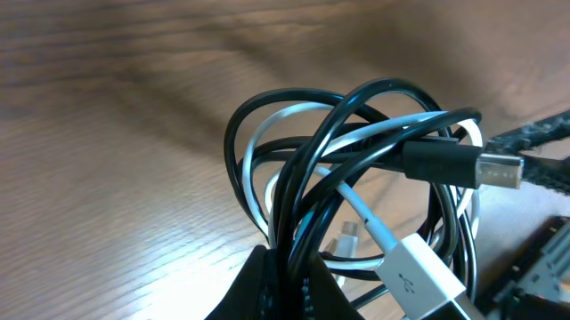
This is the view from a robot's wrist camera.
Of the surface at <120, 167> and the surface at <533, 244>, the more remote from the camera is the surface at <533, 244>.
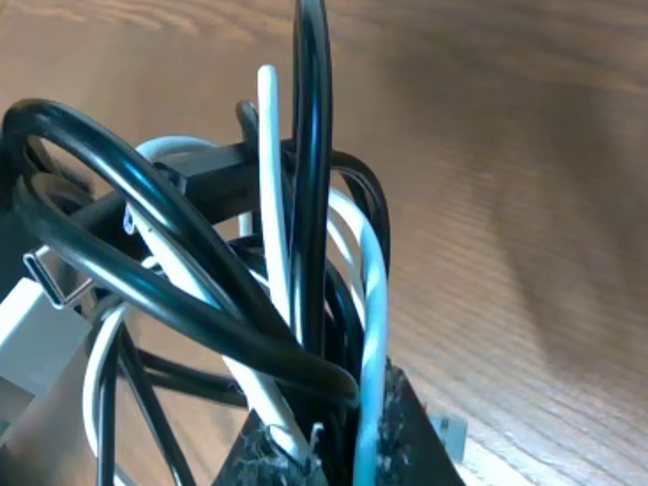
Of the surface at <403, 94> and the surface at <594, 243>, the more remote from the camera is the surface at <403, 94>.
